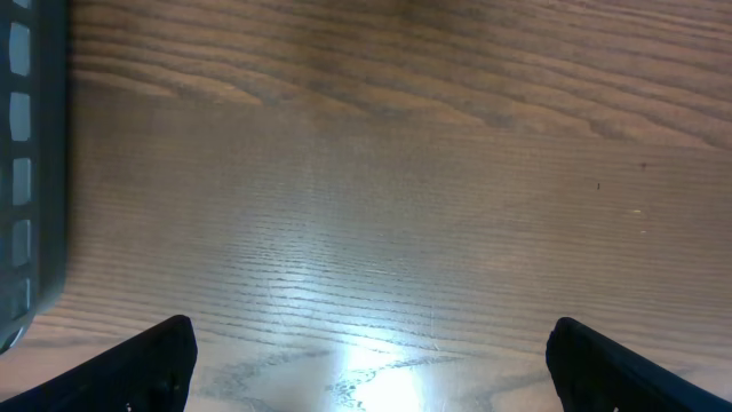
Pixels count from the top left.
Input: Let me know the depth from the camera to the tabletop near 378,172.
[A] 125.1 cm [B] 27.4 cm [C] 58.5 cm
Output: [B]
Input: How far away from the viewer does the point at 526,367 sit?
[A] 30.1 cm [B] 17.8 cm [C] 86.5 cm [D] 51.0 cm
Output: [A]
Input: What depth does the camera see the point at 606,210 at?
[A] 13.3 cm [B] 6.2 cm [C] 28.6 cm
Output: [C]
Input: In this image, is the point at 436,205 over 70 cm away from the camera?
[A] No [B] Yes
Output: [A]
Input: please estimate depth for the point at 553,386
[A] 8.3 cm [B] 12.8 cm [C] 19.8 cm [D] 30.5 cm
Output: [D]
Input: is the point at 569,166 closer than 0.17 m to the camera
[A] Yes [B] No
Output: [B]
